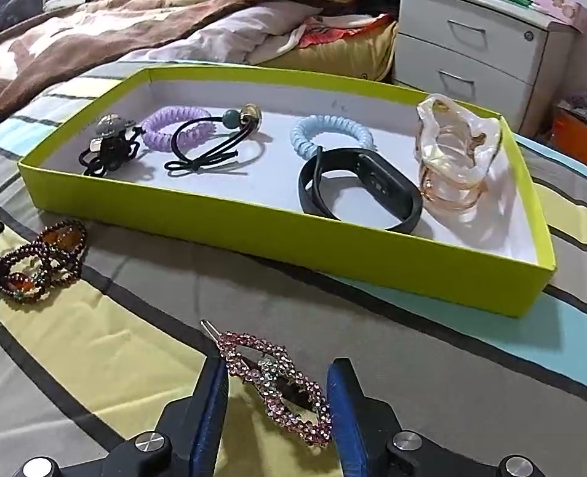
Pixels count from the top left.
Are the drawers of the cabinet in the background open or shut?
Shut
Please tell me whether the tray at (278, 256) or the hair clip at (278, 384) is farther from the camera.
the tray
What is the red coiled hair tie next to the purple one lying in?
There's no red coiled hair tie; the other one is light blue
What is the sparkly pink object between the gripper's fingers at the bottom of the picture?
A beaded hair clip
